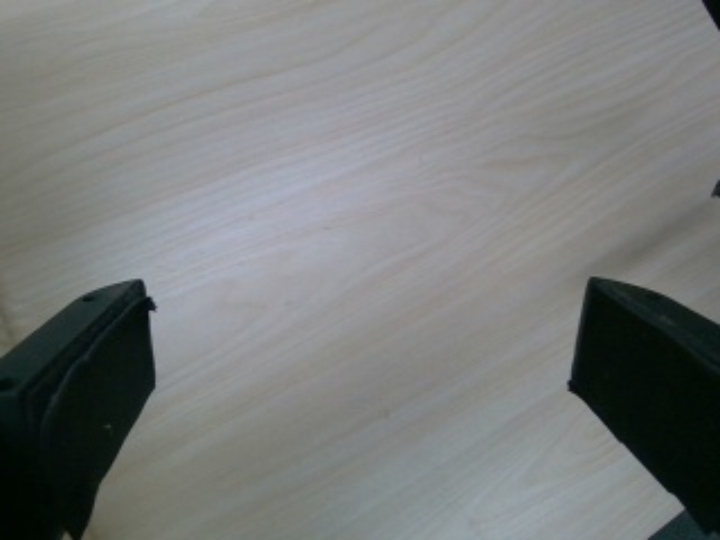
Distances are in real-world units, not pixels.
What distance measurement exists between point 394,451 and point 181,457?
0.120 meters

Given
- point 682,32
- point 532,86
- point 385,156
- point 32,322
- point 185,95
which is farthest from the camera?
point 682,32

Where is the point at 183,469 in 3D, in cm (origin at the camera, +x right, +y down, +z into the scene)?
(-9.4, 10.6, 25.2)

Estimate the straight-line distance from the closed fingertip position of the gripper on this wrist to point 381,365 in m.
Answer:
0.185

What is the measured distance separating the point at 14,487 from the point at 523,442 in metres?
0.300

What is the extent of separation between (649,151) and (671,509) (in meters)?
0.245

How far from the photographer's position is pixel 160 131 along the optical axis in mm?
277

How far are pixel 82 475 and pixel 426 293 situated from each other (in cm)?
25.4

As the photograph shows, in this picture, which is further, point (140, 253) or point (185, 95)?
point (185, 95)

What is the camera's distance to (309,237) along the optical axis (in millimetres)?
292

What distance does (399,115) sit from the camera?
0.323 meters

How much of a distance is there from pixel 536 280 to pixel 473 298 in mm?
48

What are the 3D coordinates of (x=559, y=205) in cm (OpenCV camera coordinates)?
(13.5, -4.4, 34.6)

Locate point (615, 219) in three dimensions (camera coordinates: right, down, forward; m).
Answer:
(0.178, -0.036, 0.358)

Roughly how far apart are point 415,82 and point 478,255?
12.3cm

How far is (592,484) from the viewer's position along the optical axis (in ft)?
1.044

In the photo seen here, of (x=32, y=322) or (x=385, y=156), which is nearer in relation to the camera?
(x=32, y=322)

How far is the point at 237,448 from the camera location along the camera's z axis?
26.1 centimetres

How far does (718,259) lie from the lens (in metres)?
0.378

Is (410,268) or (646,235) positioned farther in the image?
(646,235)

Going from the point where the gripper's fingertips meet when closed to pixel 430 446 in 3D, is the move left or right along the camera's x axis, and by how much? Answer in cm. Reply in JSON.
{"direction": "right", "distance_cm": 4.2}

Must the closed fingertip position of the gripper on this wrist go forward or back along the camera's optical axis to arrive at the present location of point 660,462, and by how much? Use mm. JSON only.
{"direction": "back", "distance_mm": 34}

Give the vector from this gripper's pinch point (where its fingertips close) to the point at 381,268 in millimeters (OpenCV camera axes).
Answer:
(13, -8, 188)

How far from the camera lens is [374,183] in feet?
1.018

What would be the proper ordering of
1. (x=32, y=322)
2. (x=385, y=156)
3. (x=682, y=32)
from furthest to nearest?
(x=682, y=32), (x=385, y=156), (x=32, y=322)

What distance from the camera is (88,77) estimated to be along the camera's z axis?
26.9 cm

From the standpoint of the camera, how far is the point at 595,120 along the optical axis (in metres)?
0.368
